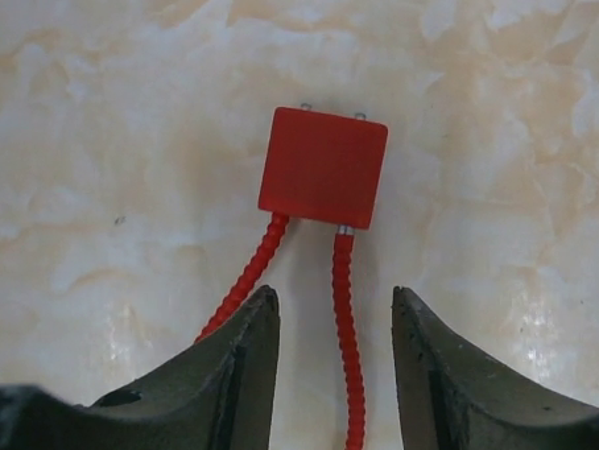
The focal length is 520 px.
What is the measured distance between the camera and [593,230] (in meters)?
0.156

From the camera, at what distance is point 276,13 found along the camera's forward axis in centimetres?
16.1

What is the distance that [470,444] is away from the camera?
0.198ft

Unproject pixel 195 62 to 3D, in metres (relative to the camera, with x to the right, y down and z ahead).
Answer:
(-0.032, -0.050, 0.163)

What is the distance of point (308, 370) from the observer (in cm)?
16.4

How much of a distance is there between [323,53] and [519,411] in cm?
12.4

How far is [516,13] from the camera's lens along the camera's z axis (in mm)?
155

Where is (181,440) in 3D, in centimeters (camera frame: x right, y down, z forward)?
(-1.4, 2.6, 6.3)

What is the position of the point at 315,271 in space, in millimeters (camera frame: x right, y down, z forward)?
(5, 15, 163)

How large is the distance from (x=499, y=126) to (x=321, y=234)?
65 millimetres

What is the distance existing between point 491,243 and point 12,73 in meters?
0.160

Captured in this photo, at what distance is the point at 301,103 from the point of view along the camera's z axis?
0.161 metres

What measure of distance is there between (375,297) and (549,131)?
0.247ft

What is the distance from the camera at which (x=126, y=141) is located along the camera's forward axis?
16.6 cm

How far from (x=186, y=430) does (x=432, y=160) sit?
11.8 centimetres

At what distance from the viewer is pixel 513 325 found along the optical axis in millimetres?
158

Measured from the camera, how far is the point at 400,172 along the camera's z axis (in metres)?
0.160

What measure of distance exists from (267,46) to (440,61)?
5.4cm
